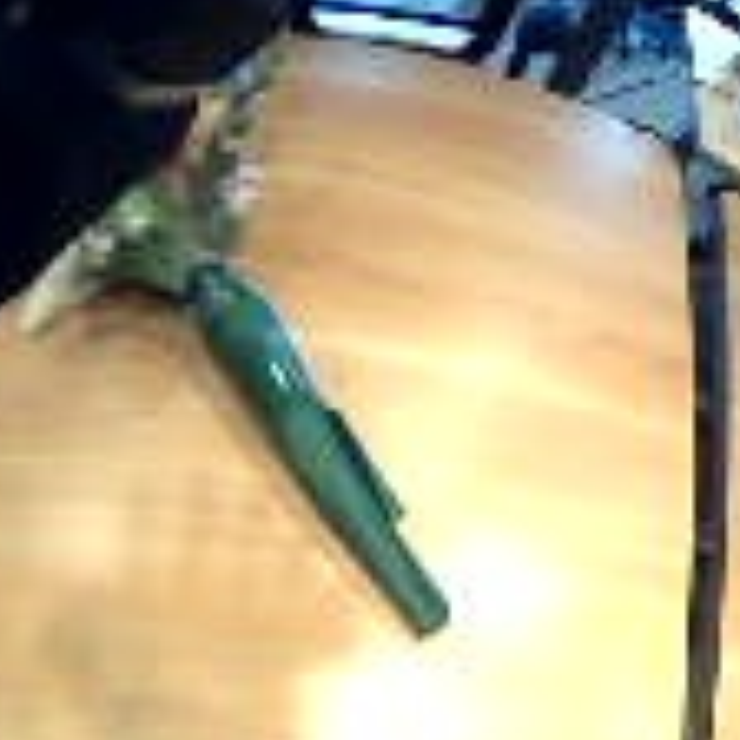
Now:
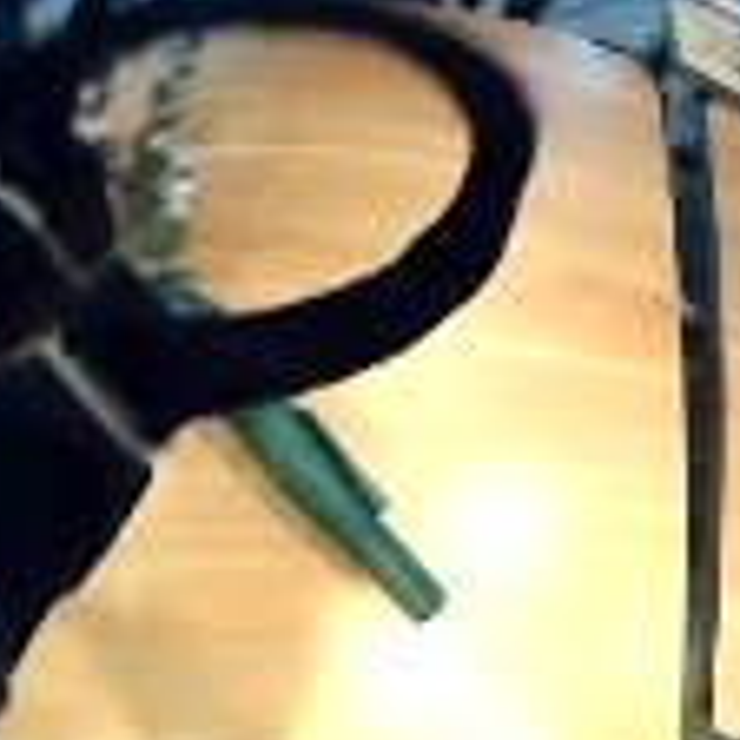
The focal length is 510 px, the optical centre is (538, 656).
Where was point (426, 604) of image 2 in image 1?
[429, 619]
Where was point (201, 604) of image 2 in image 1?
[201, 594]
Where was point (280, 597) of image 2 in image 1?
[282, 598]
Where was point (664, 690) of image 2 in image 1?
[662, 736]
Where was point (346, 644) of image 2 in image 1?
[344, 651]
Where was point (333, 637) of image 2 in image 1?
[331, 643]
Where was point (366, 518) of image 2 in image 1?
[381, 524]
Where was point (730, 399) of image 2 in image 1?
[734, 461]
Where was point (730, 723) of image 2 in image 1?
out of view
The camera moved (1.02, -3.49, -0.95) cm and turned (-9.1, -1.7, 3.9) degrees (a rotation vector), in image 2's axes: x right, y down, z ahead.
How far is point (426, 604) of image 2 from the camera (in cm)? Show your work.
Same point in image 1: (429, 619)
Lens distortion: small
Without the rotation = (429, 619) rotated by (9.1, 1.7, -3.9) degrees = (437, 544)
Shift in y = 544 - 604 = -60 px
Pixels from centre = 544 - 656 = -112 px
Depth = (focal length × move down - pixels from centre × move ahead) / shift = (510 × (-3.49) - (-112) × (-0.95)) / (-60) = (-1779.9 - 106.4) / (-60) = -1886.3 / (-60) = 31.4 cm
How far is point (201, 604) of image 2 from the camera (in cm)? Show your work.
Same point in image 1: (201, 594)
Lens distortion: too large to triangulate
Depth ≈ 28.2 cm
